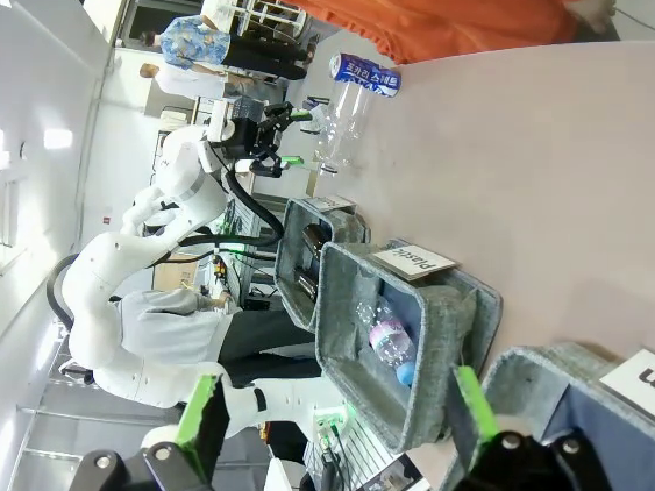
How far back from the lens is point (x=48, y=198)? 366.9 centimeters
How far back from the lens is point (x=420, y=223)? 63.4 centimeters
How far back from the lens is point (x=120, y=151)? 507.3 centimeters
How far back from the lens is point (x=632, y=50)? 30.7 centimeters
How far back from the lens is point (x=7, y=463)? 243.8 centimeters
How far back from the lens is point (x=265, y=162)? 84.8 centimeters
